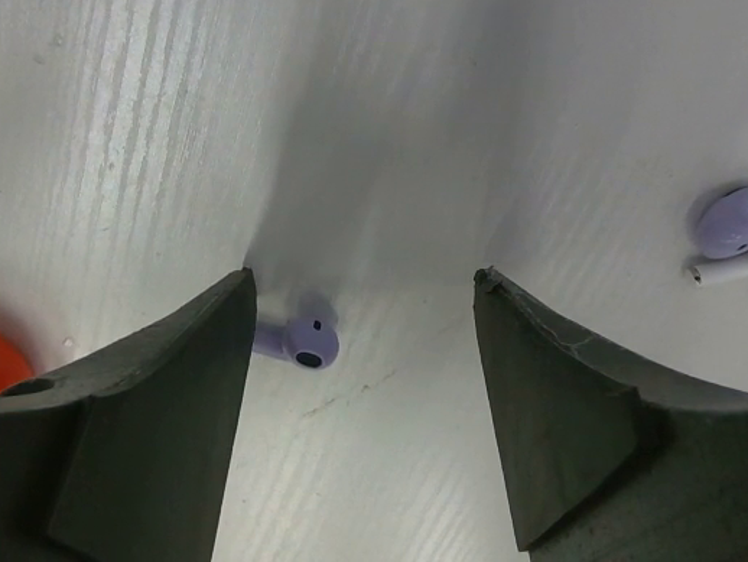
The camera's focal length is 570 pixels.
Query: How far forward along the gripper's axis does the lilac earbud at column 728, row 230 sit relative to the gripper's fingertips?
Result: ~0.8 cm
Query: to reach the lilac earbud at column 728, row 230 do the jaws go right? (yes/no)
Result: yes
